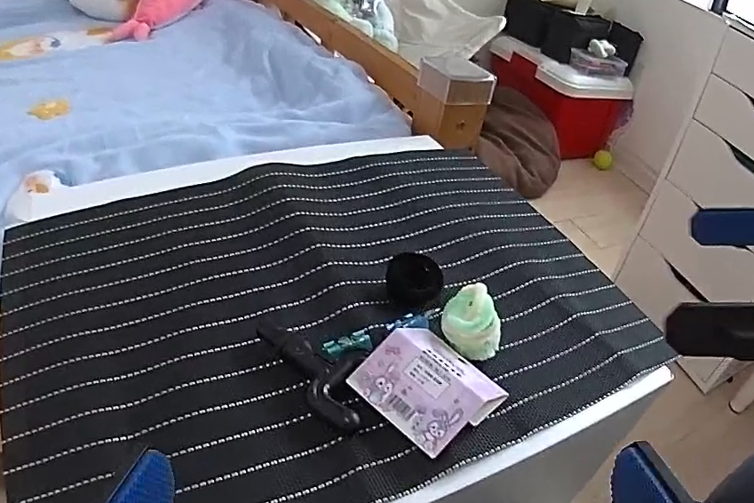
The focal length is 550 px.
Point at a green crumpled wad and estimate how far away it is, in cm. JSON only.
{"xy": [471, 323], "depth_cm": 30.0}
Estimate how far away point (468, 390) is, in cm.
27.3
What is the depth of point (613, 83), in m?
1.515
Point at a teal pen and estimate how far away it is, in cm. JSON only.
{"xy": [354, 340], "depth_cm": 30.8}
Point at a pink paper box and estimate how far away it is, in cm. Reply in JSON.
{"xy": [426, 394], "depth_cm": 27.4}
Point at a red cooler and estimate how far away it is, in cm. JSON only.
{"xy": [573, 99], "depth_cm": 150.0}
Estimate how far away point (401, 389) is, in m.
0.277
